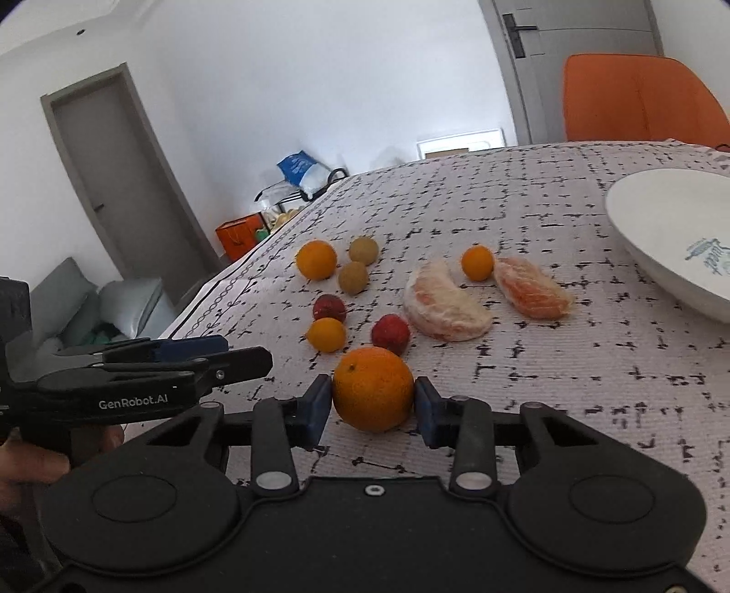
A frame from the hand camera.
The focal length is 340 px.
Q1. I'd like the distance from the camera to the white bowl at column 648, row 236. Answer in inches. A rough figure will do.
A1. Its depth is about 7 inches.

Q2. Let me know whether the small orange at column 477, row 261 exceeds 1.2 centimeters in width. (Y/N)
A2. Y.

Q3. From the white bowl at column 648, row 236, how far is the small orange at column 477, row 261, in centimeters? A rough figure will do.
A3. Just about 14 centimeters.

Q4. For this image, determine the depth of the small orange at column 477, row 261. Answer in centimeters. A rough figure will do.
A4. Roughly 23 centimeters from the viewpoint.

